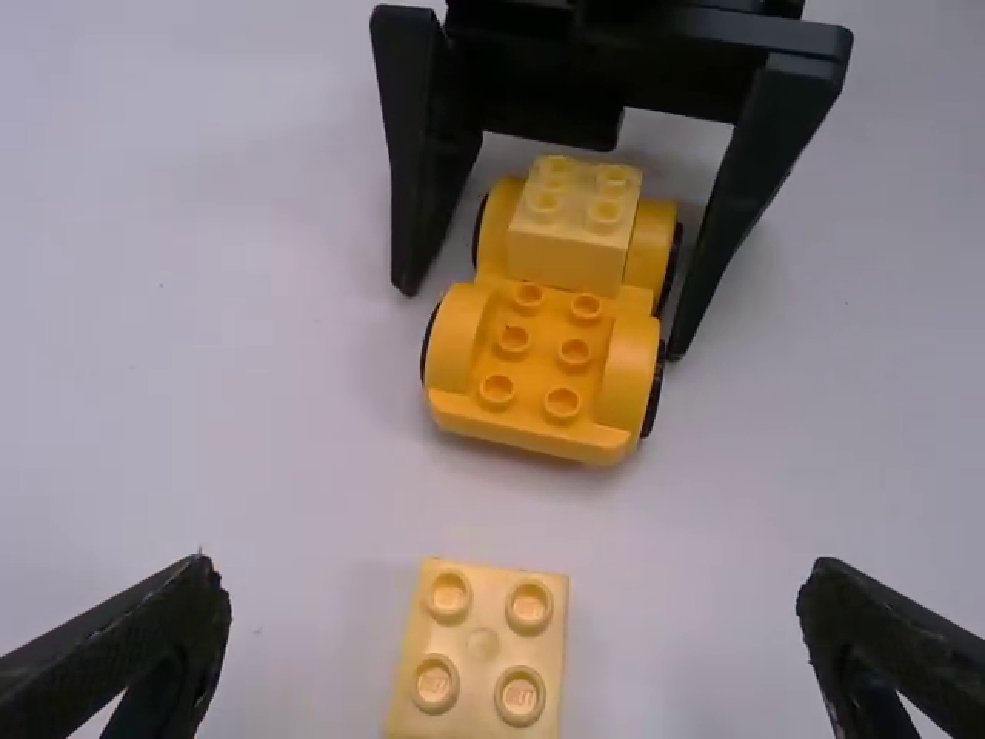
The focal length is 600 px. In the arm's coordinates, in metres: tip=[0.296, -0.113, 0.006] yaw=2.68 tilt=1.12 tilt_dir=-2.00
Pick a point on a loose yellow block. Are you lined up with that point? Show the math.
Loose yellow block: at (480, 655)
Going straight down, the gripper lands at: (518, 639)
Offset right in the image ~ -0.007 m
Offset up in the image ~ -0.002 m
Image right, in the arm's axes = (cos(yaw), sin(yaw)) = (cos(2.68), sin(2.68)) = (-0.895, 0.445)
Image up, in the arm's axes = (-sin(yaw), cos(yaw)) = (-0.445, -0.895)
Move = offset right * image right + offset up * image up = -0.007 * (-0.895, 0.445) + (-0.002) * (-0.445, -0.895) = (0.007, -0.001) m
New position = tip + move = (0.296, -0.113) + (0.007, -0.001) = (0.303, -0.114) m
Length of the move = sqrt(0.007**2 + (-0.001)**2) = 0.007 m
Lined up (within 0.02 m)? 0.007 < 0.02, so yes
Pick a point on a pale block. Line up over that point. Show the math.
Pale block: at (573, 231)
Going straight down, the gripper lands at: (518, 639)
Offset right in the image ~ 0.017 m
Offset up in the image ~ 0.098 m
Image right, in the arm's axes = (cos(yaw), sin(yaw)) = (cos(2.68), sin(2.68)) = (-0.895, 0.445)
Image up, in the arm's axes = (-sin(yaw), cos(yaw)) = (-0.445, -0.895)
Move = offset right * image right + offset up * image up = 0.017 * (-0.895, 0.445) + 0.098 * (-0.445, -0.895) = (-0.059, -0.080) m
New position = tip + move = (0.296, -0.113) + (-0.059, -0.080) = (0.237, -0.193) m
Length of the move = sqrt((-0.059)**2 + (-0.080)**2) = 0.099 m
Lined up to begin with (within 0.02 m)? 0.099 >= 0.02, so no
